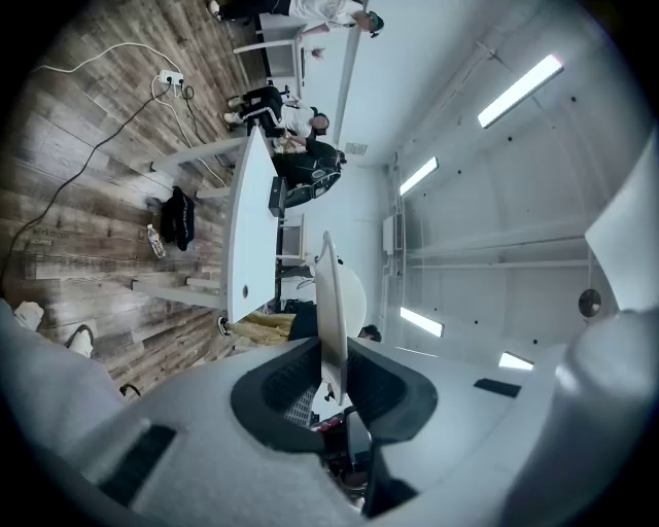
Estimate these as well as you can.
How far from the camera would you say the table located at [247, 226] is? I need it in centimetres. Tell me briefly. -> Depth: 64 cm.
What is the distance between the table located at [247, 226] and the spot at [405, 128], measured point to point? I need it in centimetres. Tell me briefly. -> approx 384 cm
How far away from the viewer does the spot at [361, 224] sit? I need it in centimetres. Tell me briefly. -> 405 cm.
How much distance separates the camera from the spot at [392, 176]? I need it in centimetres. Tell me briefly. -> 372 cm from the camera.
Looking at this photo, what's the depth of the spot at [441, 296]? I need it in centimetres. Answer in a sentence. -> It's about 268 cm away.
Along the viewing direction, how far away is the spot at [350, 160]? I need it in centimetres. Answer in a sentence. -> That's 389 cm.
depth of the spot at [345, 241]
I need it in centimetres. Answer in a sentence. -> Its depth is about 401 cm.
